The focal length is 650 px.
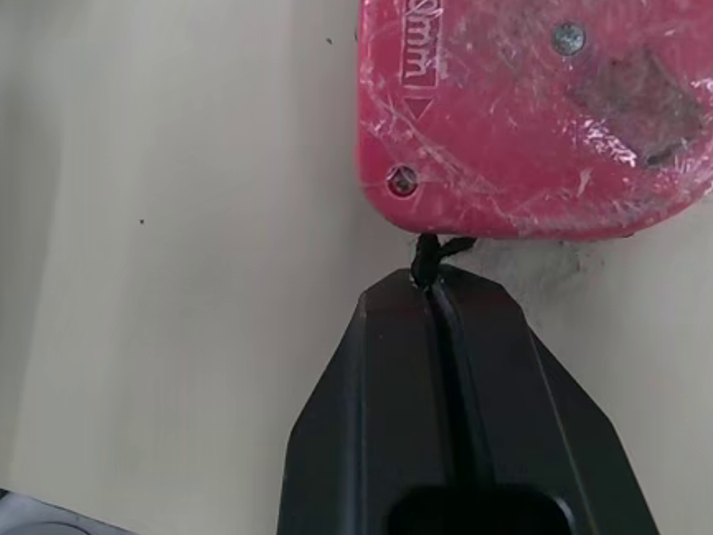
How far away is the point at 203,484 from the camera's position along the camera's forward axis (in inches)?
4.78

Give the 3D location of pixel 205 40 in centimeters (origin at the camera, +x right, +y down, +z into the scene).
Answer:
(-2.6, -4.0, 11.2)

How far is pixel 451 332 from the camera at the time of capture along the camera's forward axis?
8.0cm

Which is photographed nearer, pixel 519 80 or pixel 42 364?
pixel 519 80

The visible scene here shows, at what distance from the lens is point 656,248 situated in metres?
0.10

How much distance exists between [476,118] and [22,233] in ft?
0.29

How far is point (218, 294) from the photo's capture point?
0.12 m

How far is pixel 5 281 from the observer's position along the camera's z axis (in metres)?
0.12

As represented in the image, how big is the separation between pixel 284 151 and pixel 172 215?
0.02 metres

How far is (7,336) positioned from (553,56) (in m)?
0.11

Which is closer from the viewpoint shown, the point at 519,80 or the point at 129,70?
the point at 519,80

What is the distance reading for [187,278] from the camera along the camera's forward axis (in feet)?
0.39

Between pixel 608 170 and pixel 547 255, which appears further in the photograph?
pixel 547 255

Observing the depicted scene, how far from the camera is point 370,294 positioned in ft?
0.30

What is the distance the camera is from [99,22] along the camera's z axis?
11.5cm

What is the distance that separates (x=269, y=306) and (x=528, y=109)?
0.185ft

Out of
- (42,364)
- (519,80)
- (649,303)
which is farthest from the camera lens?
(42,364)

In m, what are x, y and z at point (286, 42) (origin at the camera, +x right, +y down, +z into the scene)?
(-0.012, -0.038, 0.109)

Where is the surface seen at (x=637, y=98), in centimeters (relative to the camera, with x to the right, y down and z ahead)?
(3.6, -2.2, 8.1)

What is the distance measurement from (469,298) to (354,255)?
1.13 inches

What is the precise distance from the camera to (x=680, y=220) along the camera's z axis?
10.0 centimetres

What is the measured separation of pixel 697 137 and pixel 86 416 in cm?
11.3

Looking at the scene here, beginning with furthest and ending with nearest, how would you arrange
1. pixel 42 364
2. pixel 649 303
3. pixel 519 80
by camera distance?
pixel 42 364 → pixel 649 303 → pixel 519 80
